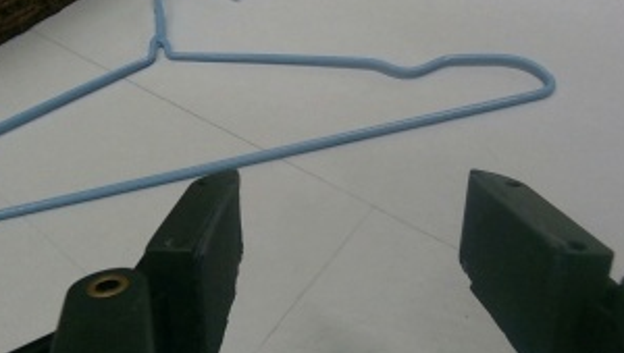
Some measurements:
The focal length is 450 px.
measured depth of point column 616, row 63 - 230 millimeters.
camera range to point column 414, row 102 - 228 millimeters.
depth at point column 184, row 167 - 218 millimeters.
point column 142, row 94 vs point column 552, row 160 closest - Point column 552, row 160.
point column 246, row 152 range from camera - 219 millimeters.
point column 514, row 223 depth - 79 millimeters.
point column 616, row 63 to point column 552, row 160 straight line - 80 millimeters.
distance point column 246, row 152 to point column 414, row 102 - 88 millimeters.
